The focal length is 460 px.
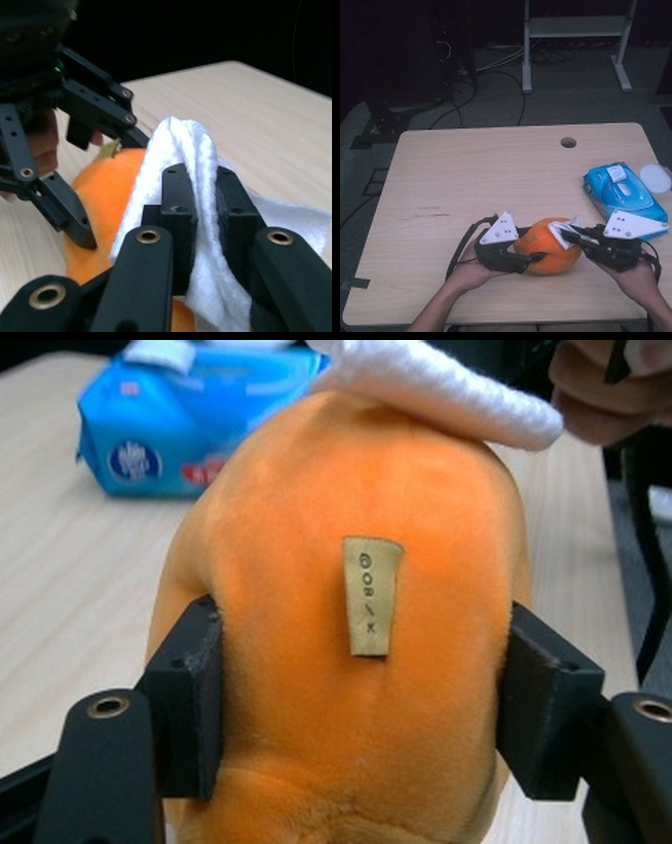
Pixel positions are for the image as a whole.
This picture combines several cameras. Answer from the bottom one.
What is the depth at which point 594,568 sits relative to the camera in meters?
0.288

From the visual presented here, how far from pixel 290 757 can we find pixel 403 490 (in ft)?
0.166

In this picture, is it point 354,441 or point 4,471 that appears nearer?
point 354,441

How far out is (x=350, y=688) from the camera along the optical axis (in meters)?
0.077

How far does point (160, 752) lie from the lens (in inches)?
2.67

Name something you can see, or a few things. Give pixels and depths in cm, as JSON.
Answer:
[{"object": "small beige label", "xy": [370, 595], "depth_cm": 7.7}]

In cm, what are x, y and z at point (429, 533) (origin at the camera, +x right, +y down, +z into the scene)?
(1.6, -1.0, 8.0)

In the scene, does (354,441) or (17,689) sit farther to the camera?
(17,689)

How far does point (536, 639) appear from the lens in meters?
0.081

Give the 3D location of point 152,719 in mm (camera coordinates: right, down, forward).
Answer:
(-28, 19, 68)

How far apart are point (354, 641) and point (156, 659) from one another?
32 millimetres

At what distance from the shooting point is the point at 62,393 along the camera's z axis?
443 millimetres

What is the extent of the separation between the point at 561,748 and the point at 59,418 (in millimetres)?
477

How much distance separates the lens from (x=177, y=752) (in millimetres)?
71

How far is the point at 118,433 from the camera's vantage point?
0.283 m

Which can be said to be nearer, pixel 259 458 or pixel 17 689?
pixel 259 458

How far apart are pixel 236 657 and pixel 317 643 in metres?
0.015

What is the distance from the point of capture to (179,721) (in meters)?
0.069
